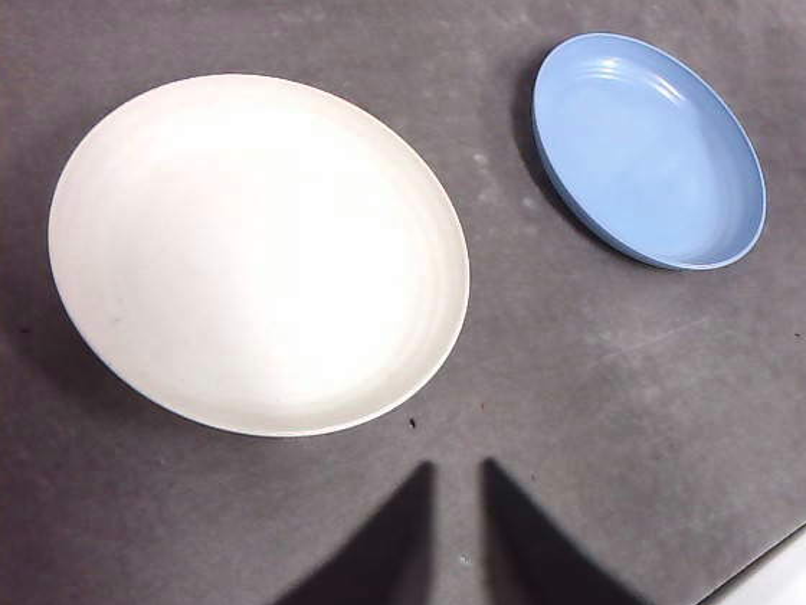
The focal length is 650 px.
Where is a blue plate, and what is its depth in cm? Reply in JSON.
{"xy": [649, 149], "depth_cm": 50.0}
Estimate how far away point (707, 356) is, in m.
0.445
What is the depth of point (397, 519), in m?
0.097
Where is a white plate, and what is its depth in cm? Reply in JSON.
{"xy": [259, 251], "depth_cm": 34.5}
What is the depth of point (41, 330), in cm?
29.2
